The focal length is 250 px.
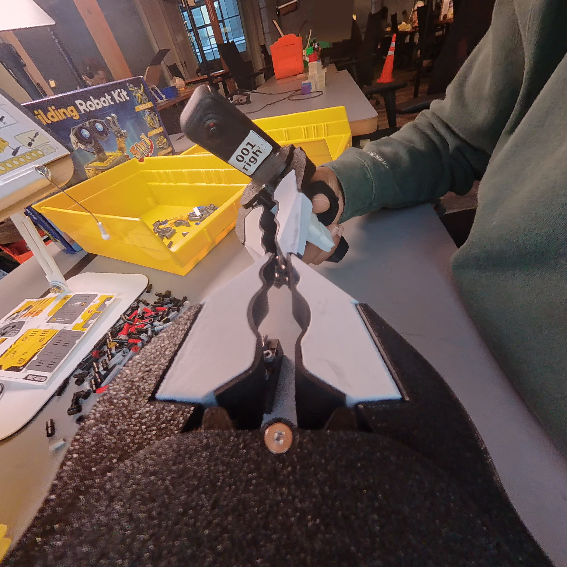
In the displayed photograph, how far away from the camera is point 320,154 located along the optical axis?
39.2 cm

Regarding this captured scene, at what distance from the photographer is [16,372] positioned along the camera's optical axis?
0.271 metres

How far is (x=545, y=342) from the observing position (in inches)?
6.26

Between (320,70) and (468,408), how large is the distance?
1.284 metres

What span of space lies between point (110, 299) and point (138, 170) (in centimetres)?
33.5

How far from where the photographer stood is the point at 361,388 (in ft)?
0.217

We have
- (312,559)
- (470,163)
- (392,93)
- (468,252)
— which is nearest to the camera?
(312,559)

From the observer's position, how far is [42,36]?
276.9cm

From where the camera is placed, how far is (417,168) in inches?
13.21

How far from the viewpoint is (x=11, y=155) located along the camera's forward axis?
26.0 cm

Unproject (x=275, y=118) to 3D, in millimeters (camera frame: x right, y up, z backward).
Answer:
(-19, 377, -561)

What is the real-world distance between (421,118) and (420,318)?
28.8 centimetres

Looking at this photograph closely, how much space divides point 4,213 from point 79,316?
13.6 centimetres

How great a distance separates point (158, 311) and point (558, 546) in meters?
0.372

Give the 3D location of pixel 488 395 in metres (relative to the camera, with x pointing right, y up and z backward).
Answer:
(0.154, -0.084, -0.182)

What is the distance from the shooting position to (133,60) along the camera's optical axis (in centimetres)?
413.0

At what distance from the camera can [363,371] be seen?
2.78 inches

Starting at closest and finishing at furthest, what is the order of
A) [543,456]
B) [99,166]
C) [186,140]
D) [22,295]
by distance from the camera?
[543,456], [22,295], [99,166], [186,140]

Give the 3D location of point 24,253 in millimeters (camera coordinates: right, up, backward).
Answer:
(-1674, 192, -1601)

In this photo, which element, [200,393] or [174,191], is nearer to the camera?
[200,393]

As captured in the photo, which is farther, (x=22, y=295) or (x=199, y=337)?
(x=22, y=295)

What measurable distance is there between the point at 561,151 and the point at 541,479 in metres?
0.205

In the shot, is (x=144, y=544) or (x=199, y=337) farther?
(x=199, y=337)
